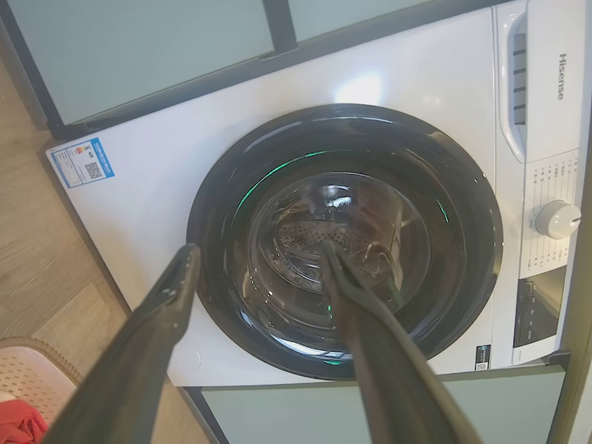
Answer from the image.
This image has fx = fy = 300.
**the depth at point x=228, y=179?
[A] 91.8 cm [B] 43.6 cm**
[B]

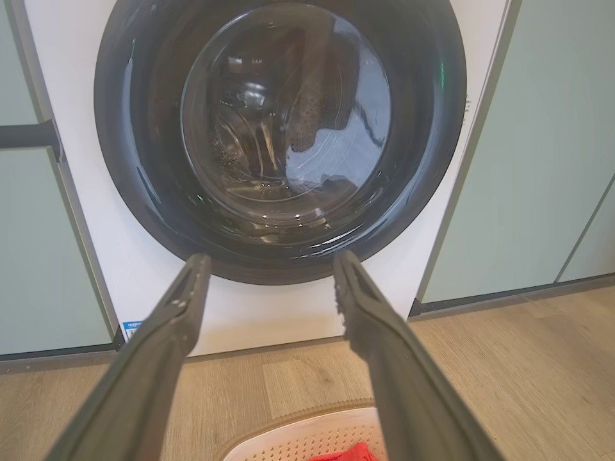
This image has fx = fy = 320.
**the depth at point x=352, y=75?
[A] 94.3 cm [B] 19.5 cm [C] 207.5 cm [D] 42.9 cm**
[D]

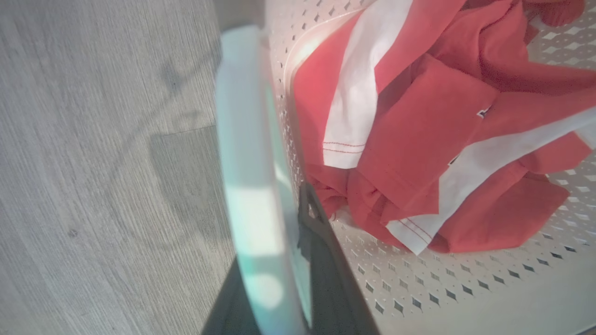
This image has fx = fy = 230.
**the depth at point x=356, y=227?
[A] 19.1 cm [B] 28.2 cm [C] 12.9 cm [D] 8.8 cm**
[A]

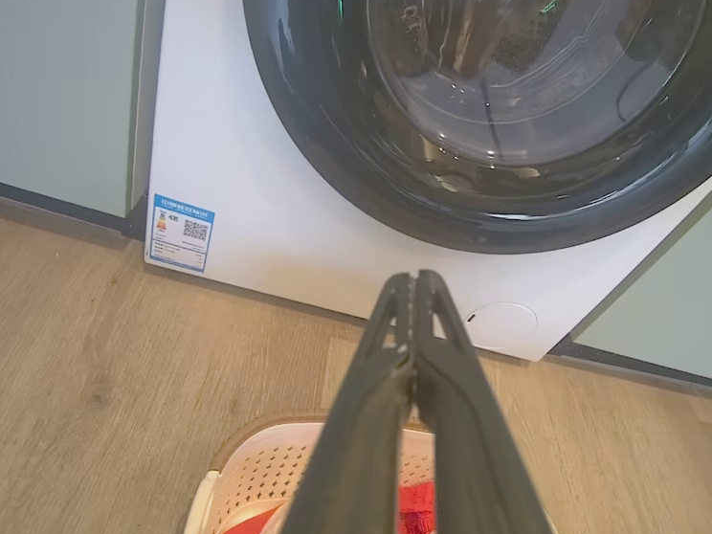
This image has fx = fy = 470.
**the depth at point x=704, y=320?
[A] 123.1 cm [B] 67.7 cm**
[B]

